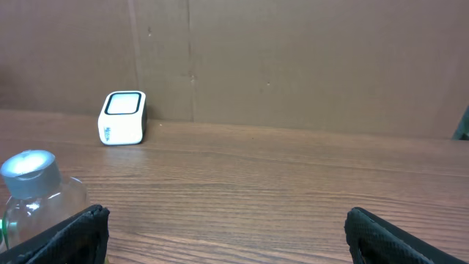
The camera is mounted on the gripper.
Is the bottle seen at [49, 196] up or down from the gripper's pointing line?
down
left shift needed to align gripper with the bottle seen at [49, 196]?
Yes.
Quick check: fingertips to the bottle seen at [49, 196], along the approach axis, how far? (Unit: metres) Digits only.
0.069
